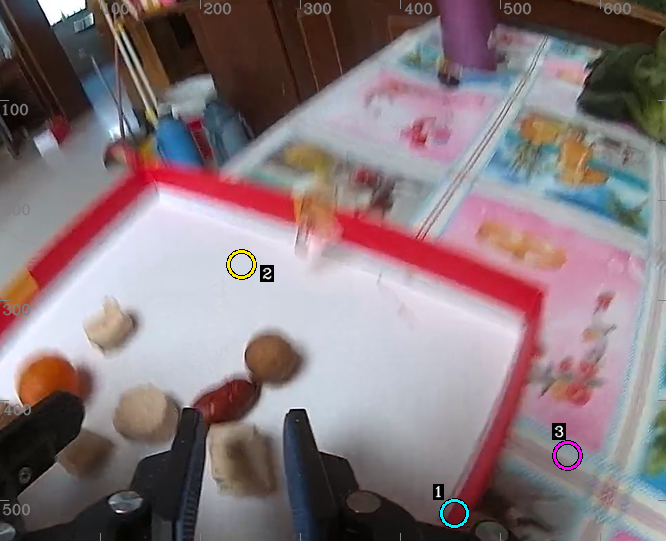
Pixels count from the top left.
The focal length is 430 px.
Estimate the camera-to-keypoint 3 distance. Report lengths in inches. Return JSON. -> {"result_in": 5.8}
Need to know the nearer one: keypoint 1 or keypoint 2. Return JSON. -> {"result": "keypoint 1"}
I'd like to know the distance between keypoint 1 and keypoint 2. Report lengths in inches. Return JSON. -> {"result_in": 6.6}
